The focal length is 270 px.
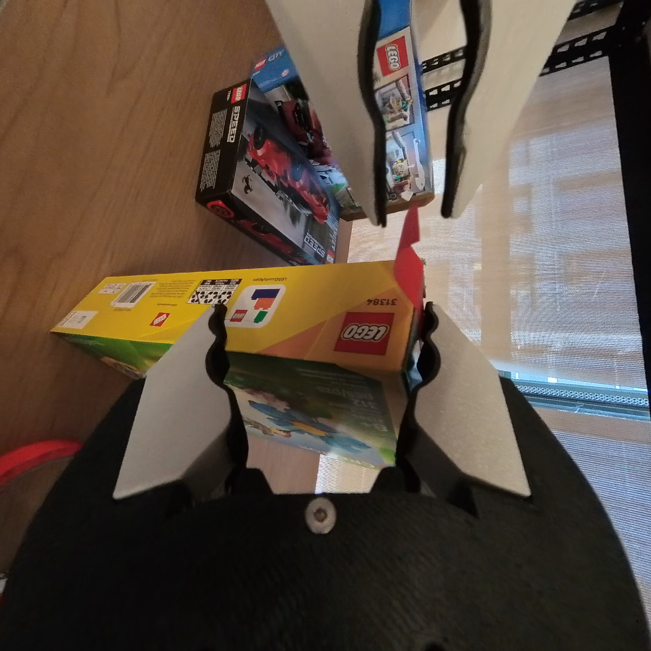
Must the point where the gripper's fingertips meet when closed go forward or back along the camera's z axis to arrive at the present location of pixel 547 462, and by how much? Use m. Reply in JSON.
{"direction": "back", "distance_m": 0.091}

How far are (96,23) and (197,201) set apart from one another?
0.479ft

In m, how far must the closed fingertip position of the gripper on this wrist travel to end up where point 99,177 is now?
0.23

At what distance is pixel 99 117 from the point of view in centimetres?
23.1

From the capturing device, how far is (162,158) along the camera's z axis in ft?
0.92

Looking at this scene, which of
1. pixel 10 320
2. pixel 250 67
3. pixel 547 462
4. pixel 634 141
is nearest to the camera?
pixel 547 462

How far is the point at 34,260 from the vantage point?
198mm

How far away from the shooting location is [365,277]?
0.13 metres

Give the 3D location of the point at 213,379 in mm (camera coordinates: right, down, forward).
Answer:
(-36, 17, 88)

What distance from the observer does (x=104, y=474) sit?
6.0cm

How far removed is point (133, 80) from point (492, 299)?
0.63 m

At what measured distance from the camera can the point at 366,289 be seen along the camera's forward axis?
122 millimetres

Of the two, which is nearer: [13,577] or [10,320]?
[13,577]

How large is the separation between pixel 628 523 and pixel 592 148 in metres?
0.68

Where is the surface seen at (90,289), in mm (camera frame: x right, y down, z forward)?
(-196, -30, 228)

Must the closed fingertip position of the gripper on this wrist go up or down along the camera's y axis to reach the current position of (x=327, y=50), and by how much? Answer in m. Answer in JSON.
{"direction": "up", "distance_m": 0.048}

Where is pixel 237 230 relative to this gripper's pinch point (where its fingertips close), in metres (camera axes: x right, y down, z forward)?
(-0.120, -0.118, 0.224)

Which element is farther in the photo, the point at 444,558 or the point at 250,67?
the point at 250,67

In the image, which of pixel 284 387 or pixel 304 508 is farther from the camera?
pixel 284 387

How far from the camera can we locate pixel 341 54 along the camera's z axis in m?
0.06

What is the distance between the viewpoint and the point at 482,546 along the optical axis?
46 mm

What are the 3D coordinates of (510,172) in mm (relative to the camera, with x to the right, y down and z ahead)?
(416, -344, 614)

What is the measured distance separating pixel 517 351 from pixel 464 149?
0.57 meters

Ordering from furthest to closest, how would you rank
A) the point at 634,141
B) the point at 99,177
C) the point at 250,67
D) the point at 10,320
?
the point at 634,141, the point at 250,67, the point at 99,177, the point at 10,320

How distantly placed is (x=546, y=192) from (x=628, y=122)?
7.01 inches

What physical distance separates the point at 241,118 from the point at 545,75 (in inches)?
30.60

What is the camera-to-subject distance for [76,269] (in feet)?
0.72
